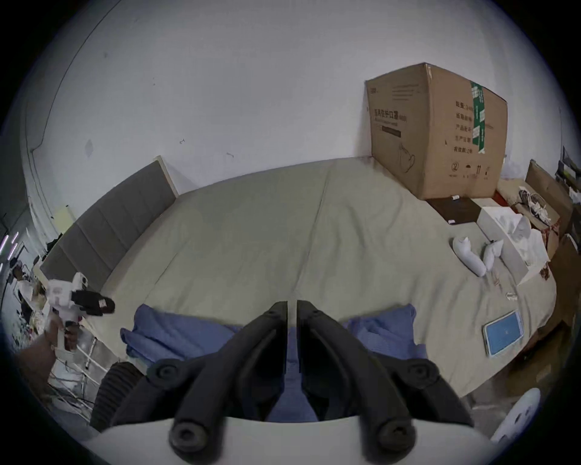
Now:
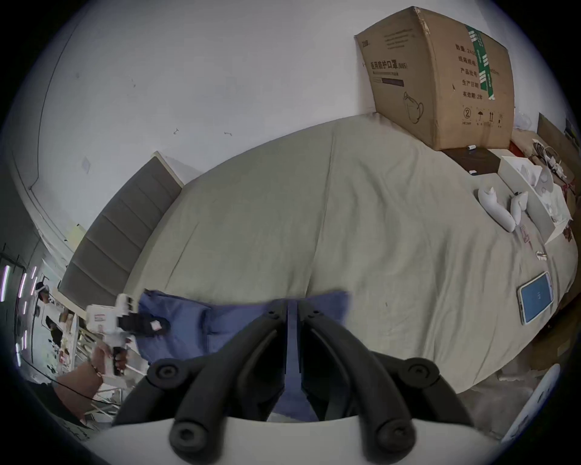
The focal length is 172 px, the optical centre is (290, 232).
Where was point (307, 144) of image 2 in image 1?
[302, 180]
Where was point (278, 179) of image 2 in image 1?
[271, 210]
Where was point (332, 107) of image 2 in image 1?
[331, 146]
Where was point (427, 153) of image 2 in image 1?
[411, 203]
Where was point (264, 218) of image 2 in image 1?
[254, 246]
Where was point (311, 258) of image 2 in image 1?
[292, 288]
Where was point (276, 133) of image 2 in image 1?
[275, 163]
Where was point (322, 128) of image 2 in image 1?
[318, 166]
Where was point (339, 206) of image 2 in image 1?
[323, 245]
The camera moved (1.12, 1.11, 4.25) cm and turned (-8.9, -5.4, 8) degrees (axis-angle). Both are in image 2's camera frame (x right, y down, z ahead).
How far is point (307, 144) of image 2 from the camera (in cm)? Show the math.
In image 1: (302, 180)
Lens distortion: too large to triangulate
Depth: about 71.3 cm
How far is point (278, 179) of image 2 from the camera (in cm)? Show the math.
In image 1: (271, 210)
Lens distortion: small
With the camera's turn undone = (271, 210) rotated by (8.9, 5.4, -8) degrees = (282, 184)
Disparity in y = 184 - 179 = 5 px, too small to triangulate
Depth: about 58.5 cm
